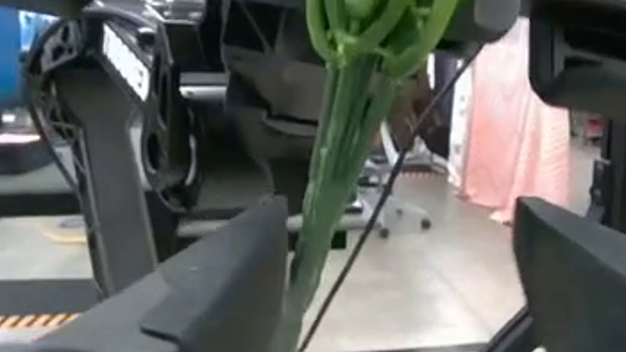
Q: Distance of pixel <446, 313> from the lens in metres?
A: 2.778 m
Q: What's the camera depth reading for pixel <573, 261> in metres?
A: 0.085 m
Q: Say the depth of pixel <560, 38>. (Unit: metres)
A: 0.143 m
Q: Am I right that pixel <124, 134> is closer to the camera than pixel <303, 127>, or not? True or false?
A: False
Q: Need depth of pixel <296, 193> from the camera. (Unit: metres)
A: 0.230 m
Q: how far is it pixel <303, 127> to pixel <560, 38>
(Unit: metres)
A: 0.079 m
Q: How far does pixel <120, 113> lie from the point of view of this shot in metres?
A: 0.448 m
Q: Between pixel <573, 261> and pixel <120, 113>, how far is it in metres?
A: 0.412 m
